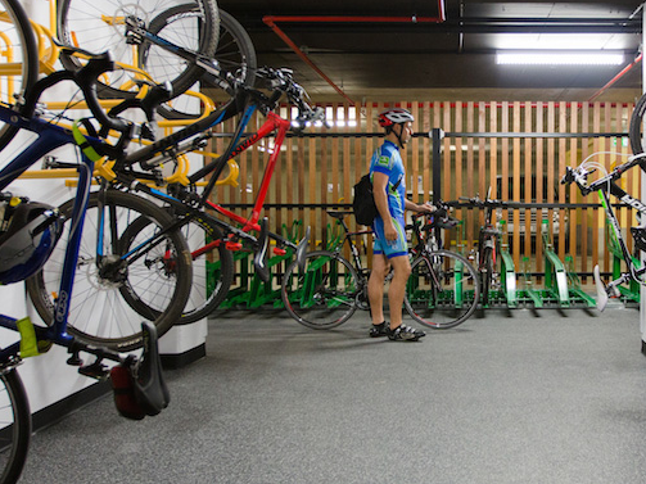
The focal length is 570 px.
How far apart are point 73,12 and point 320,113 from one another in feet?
3.79

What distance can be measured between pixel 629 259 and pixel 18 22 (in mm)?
3911

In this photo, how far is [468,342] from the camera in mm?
3996

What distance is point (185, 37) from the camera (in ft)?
12.1

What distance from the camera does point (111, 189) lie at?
231 cm

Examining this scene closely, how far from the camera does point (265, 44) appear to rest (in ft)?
19.6

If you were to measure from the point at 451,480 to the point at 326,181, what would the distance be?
16.5 ft

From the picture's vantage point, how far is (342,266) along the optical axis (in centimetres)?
514

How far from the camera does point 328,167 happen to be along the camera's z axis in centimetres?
887

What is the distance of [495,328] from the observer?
447 centimetres

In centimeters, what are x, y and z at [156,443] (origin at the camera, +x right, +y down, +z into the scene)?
(-60, 79, 250)

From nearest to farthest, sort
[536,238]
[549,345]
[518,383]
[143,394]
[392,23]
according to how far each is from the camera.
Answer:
[143,394]
[518,383]
[549,345]
[392,23]
[536,238]

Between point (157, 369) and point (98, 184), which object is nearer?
point (157, 369)

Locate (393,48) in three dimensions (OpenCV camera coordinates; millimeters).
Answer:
(781, -1956, 5774)

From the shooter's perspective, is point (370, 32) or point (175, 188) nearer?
point (175, 188)

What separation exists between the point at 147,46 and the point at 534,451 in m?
2.57

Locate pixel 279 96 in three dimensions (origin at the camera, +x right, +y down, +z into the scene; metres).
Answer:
(-0.13, -0.59, 2.45)

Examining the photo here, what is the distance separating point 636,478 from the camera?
174 centimetres

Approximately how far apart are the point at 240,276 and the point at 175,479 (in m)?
4.11

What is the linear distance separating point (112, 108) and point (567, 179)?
9.43 ft

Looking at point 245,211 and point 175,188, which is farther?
point 245,211

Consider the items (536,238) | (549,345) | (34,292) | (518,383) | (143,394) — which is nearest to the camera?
(143,394)

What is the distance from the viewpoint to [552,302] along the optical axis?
522cm
